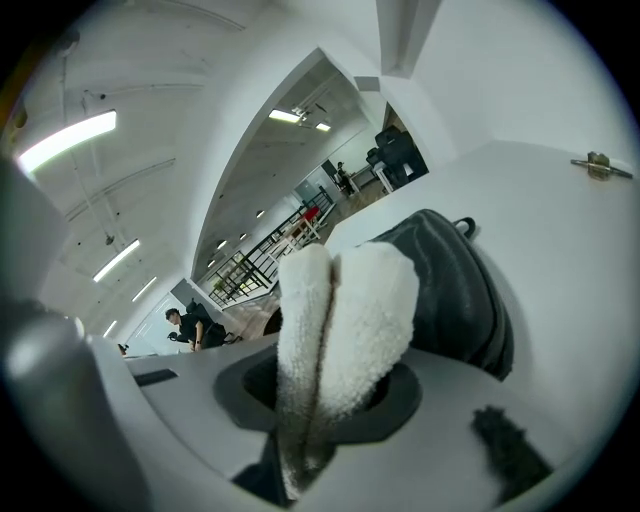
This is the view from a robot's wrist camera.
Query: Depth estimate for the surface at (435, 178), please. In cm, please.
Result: About 47.0 cm from the camera.
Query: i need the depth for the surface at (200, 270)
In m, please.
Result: 4.971 m from the camera.
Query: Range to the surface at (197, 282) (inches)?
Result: Around 199.9 in.
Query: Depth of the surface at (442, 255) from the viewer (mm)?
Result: The depth is 126 mm.
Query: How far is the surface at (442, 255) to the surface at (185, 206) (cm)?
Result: About 414.5 cm.
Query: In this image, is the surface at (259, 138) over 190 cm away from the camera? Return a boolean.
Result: true
